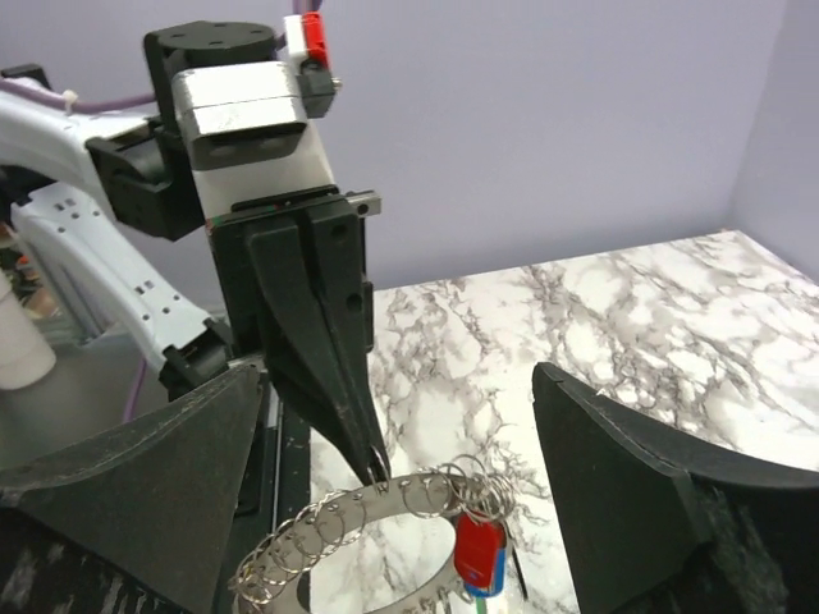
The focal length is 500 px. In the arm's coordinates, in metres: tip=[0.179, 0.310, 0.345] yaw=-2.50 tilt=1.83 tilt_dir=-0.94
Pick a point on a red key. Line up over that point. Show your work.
Red key: pixel (479, 540)
Going straight down, the gripper lands: below the picture
Gap right in the picture ≈ 0.028 m
Gap up in the picture ≈ 0.016 m
Picture right, in the arm's axes = (cos(yaw), sin(yaw)) = (cos(-2.50), sin(-2.50)) = (-0.801, -0.598)
Picture up, in the arm's axes = (-sin(yaw), cos(yaw)) = (0.598, -0.801)
Move = gap right × picture right + gap up × picture up = 0.028 × (-0.801, -0.598) + 0.016 × (0.598, -0.801) = (-0.013, -0.030) m
Goal = tip + move = (0.179, 0.310) + (-0.013, -0.030) = (0.166, 0.280) m
Distance to move = √((-0.013)² + (-0.030)²) = 0.033 m
Lined up before the move (within 0.02 m)? 0.033 ≥ 0.02, so no
